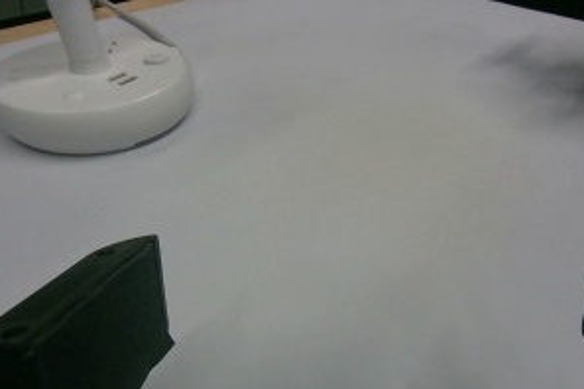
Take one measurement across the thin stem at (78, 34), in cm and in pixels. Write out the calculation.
Actual span ≈ 2.1 cm
Opposite edges: (61, 40), (97, 28)
Apparent span = √((97 − 61)² + (40 − 28)²) = 38 px
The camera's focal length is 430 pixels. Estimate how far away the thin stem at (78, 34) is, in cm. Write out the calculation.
Distance = focal length × actual span ÷ apparent span = 430 × 2.1 ÷ 38 = 23.8 cm
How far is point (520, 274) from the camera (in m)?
0.204
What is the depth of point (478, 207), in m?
0.239
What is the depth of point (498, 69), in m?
0.380
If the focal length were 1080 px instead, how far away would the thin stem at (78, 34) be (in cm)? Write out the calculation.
Distance = focal length × actual span ÷ apparent span = 1080 × 2.1 ÷ 38 = 59.7 cm
